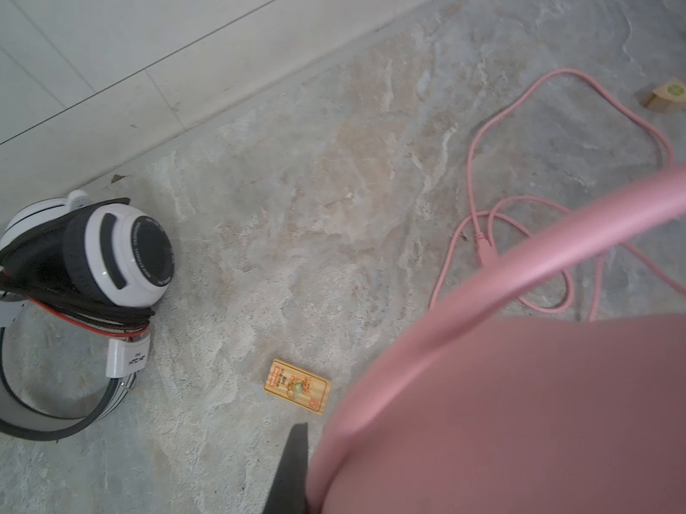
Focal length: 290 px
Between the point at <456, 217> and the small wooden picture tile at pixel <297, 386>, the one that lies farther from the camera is the point at <456, 217>.
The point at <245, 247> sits 31.9 cm from the camera.
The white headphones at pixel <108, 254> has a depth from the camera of 22.3 cm.
